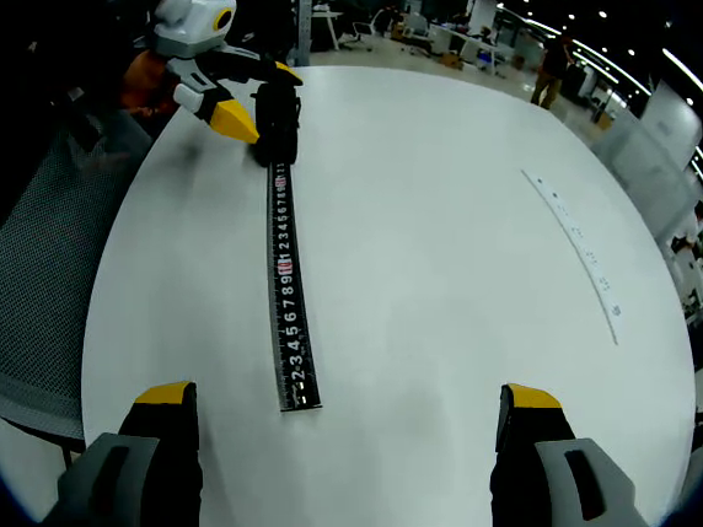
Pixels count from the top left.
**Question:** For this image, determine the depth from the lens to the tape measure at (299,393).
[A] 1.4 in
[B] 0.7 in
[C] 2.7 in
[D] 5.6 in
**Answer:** [D]

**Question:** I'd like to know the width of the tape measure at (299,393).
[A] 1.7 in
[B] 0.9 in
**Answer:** [B]

